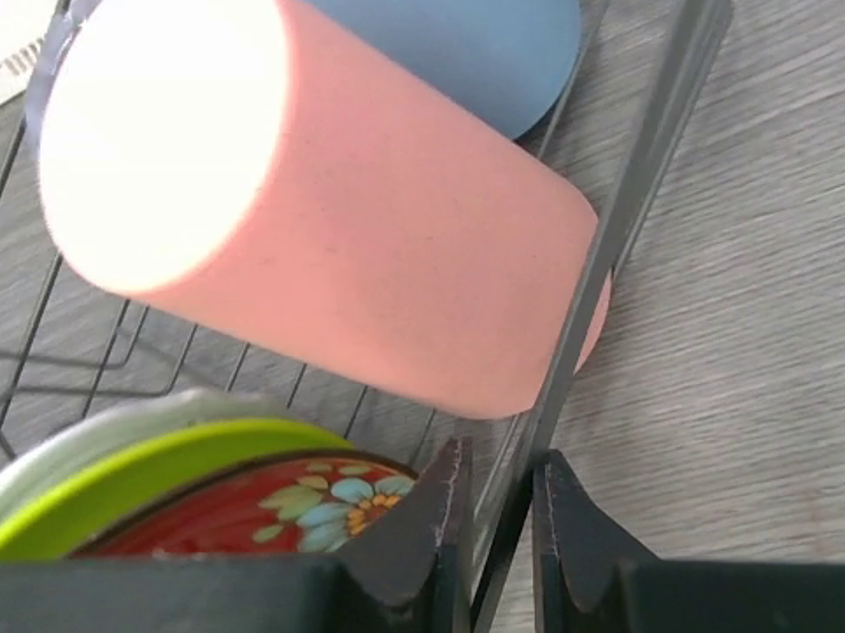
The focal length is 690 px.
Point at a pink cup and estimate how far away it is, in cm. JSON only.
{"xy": [249, 174], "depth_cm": 10.3}
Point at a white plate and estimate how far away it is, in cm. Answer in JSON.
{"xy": [134, 423], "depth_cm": 16.0}
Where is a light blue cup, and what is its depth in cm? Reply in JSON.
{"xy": [488, 32], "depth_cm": 20.2}
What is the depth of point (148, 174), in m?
0.110
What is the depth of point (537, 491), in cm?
12.5
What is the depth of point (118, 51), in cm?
11.4
